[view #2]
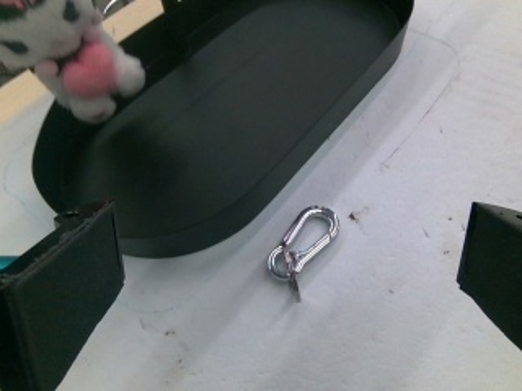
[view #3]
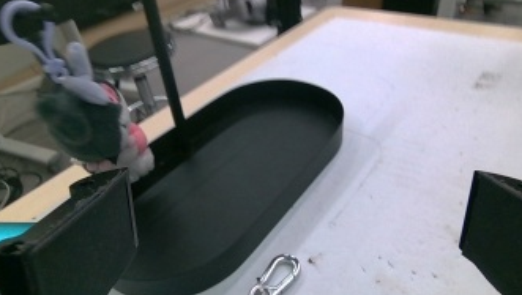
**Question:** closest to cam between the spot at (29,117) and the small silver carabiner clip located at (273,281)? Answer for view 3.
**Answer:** Of the two, the spot at (29,117) and the small silver carabiner clip located at (273,281), the one nearest the camera is the small silver carabiner clip located at (273,281).

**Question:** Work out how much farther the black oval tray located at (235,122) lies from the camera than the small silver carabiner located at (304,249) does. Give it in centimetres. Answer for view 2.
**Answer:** With the small silver carabiner located at (304,249) set to zero depth, the black oval tray located at (235,122) sits at 4.8 cm.

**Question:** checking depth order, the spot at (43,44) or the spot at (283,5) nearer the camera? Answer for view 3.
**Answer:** Comparing the spot at (43,44) and the spot at (283,5), the smaller distance from the camera belongs to the spot at (43,44).

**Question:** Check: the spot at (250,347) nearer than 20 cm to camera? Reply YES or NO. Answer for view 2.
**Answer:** YES

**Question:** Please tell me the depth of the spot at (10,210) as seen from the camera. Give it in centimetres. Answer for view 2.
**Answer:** From the lens, the spot at (10,210) is about 21.9 cm away.

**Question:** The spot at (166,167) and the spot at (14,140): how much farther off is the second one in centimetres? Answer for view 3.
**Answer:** With the spot at (166,167) set to zero depth, the spot at (14,140) sits at 118.6 cm.

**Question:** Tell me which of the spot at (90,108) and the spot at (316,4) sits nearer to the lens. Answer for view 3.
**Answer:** Of the spot at (316,4) and the spot at (90,108), the one nearer the lens is the spot at (90,108).

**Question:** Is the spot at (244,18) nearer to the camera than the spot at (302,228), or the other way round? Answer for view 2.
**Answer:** Between the spot at (302,228) and the spot at (244,18), the one closer to the camera is the spot at (302,228).

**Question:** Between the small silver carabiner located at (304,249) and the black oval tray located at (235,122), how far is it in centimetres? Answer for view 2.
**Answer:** Between the black oval tray located at (235,122) and the small silver carabiner located at (304,249), the distance is 10.1 cm.

